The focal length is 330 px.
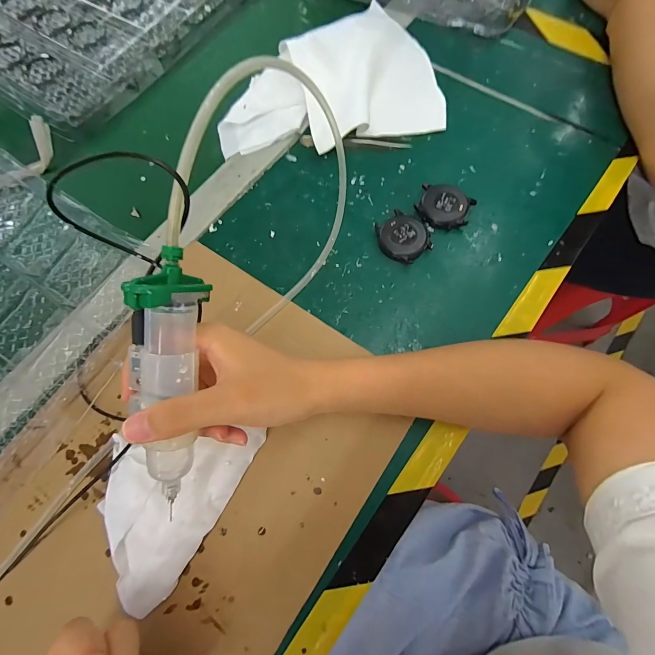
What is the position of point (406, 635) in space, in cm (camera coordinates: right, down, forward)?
(6.9, 27.1, 29.1)

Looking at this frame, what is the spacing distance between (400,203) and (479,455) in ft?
2.72

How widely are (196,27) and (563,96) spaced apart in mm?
461

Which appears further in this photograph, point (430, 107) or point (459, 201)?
point (430, 107)

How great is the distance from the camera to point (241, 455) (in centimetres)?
25.1

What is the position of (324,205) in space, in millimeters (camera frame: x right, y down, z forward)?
(-3, -123, 336)

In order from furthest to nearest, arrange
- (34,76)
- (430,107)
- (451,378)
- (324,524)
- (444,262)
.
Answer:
(34,76) → (430,107) → (444,262) → (324,524) → (451,378)

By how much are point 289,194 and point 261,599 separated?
1.142 feet

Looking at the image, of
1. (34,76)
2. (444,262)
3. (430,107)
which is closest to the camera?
(444,262)

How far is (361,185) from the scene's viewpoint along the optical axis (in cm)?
34.2

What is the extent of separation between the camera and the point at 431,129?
0.36m

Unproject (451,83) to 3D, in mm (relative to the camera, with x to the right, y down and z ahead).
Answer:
(140, -276, 374)

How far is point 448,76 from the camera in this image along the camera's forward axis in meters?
0.38

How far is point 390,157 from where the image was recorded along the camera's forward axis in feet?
1.15

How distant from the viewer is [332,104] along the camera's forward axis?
34.9 cm

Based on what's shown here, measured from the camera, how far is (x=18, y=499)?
25.9 centimetres

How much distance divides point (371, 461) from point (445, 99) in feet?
1.24

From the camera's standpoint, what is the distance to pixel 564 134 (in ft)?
1.13

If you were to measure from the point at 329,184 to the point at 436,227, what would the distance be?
0.12 metres

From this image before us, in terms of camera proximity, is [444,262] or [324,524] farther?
[444,262]

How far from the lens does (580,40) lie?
383 millimetres

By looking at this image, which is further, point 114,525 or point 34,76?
point 34,76

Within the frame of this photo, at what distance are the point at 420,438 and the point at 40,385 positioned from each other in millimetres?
322
